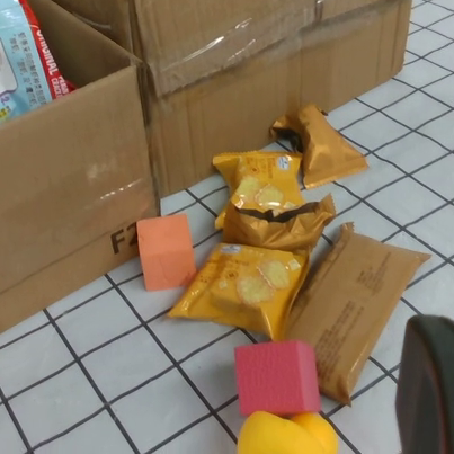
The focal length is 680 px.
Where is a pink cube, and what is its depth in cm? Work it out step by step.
Pixel: (277, 385)
Edge pixels: (238, 383), (315, 374)
Size in the image = √((315 − 238)² + (383 − 374)²) = 78 px
Actual size ≈ 4.3 cm
Depth = focal length × actual size / size in the image = 680 × 4.3 / 78 = 37.5 cm
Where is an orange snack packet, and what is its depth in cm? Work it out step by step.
Pixel: (246, 287)
Edge pixels: (231, 324), (248, 247)
Size in the image = √((248 − 231)² + (324 − 247)²) = 79 px
Actual size ≈ 5.2 cm
Depth = focal length × actual size / size in the image = 680 × 5.2 / 79 = 44.8 cm
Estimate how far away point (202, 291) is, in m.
0.45
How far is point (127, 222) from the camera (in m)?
0.48
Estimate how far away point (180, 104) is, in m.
0.50
